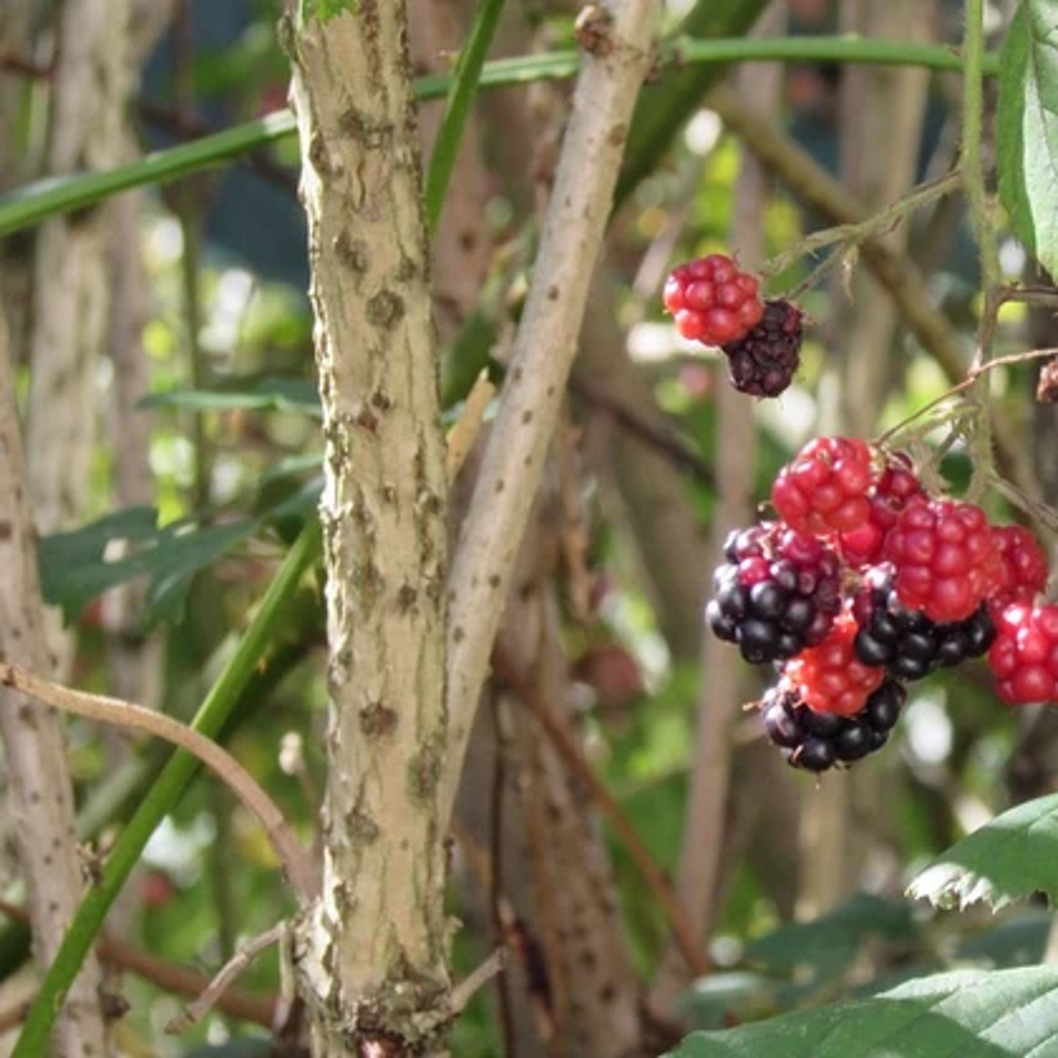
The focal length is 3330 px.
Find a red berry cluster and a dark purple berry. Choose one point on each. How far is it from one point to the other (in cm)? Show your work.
Red berry cluster: pixel (890, 605), depth: about 40.4 cm
Dark purple berry: pixel (774, 593), depth: about 40.4 cm
Gap across the image: about 1.4 cm
Depth gap = 40.4 - 40.4 = 0.0 cm
Total distance = sqrt(gap across the image^2 + depth gap^2) = sqrt(1.4^2 + 0.0^2) = 1.4 cm
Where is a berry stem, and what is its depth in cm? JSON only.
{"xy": [973, 381], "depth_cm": 40.1}
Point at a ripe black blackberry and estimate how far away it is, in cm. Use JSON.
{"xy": [913, 633], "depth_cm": 40.5}
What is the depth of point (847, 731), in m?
0.416
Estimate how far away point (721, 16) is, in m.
0.541
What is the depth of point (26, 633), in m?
0.508
